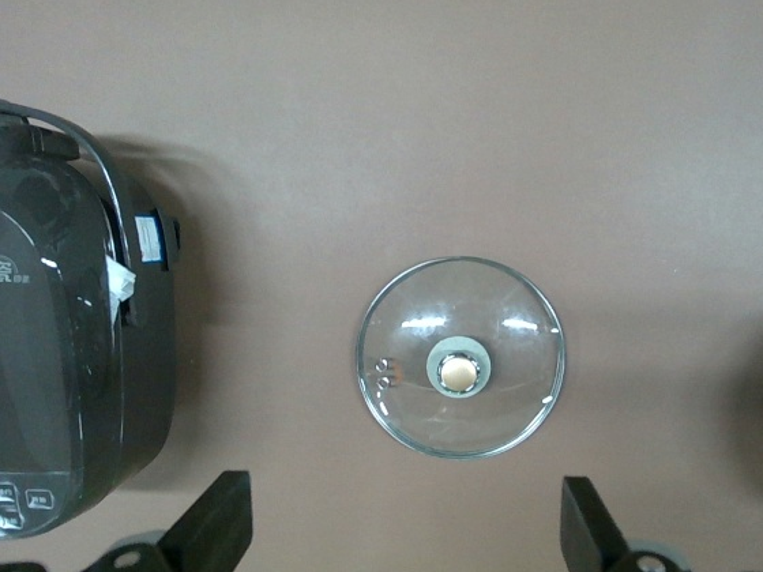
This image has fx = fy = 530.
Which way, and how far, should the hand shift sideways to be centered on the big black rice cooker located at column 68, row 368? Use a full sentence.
Measured sideways from the fingers, the position of the big black rice cooker located at column 68, row 368 is 0.300 m left.

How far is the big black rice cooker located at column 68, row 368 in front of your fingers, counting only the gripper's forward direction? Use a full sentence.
The approach-axis offset between the TCP and the big black rice cooker located at column 68, row 368 is 0.272 m.

